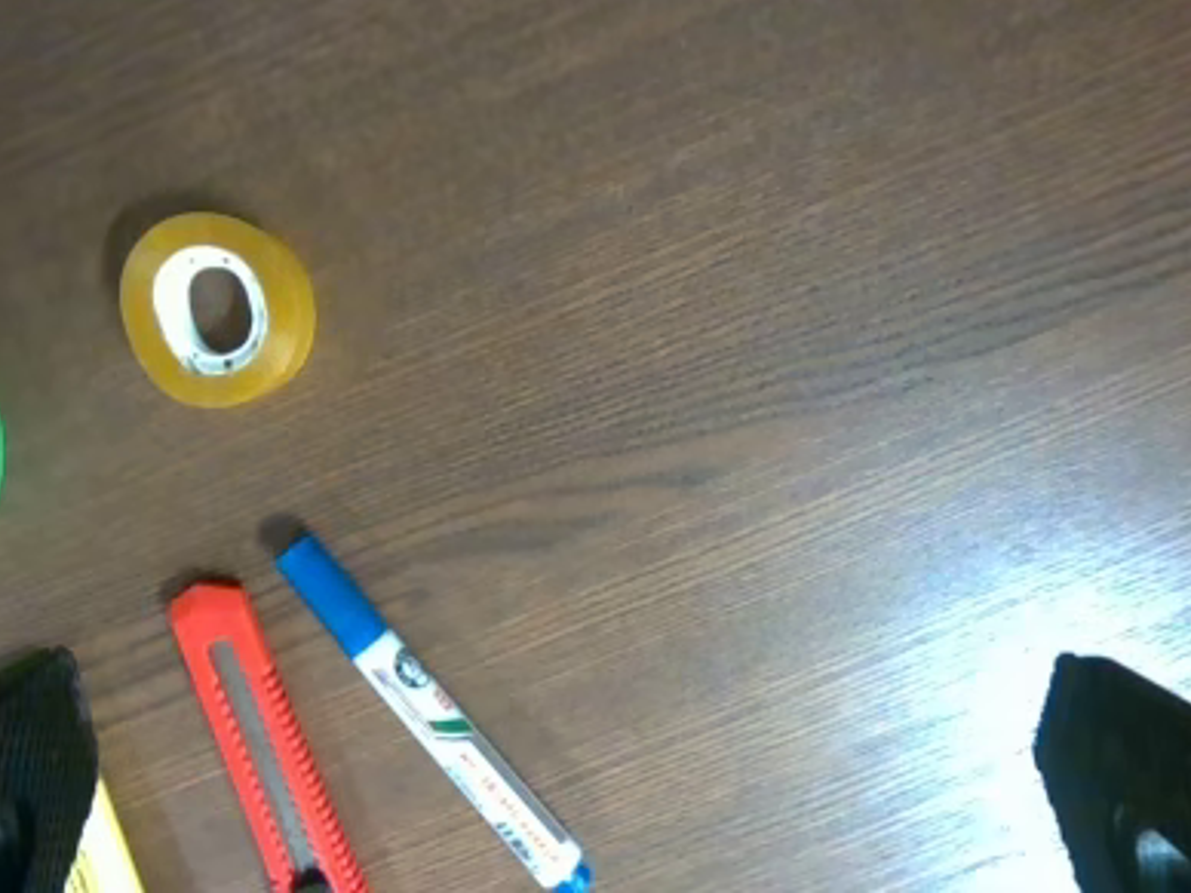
How far should the jaws open to grab the yellow tape roll?
A. 0.05 m B. 0.01 m C. 0.02 m D. 0.11 m
Answer: A
What's the 3D distance the yellow tape roll near (197, 243) to the blue pen near (455, 744)?
A. 0.08 m B. 0.17 m
Answer: B
What is the distance between the camera and the blue pen?
A. 0.19 m B. 0.30 m
Answer: B
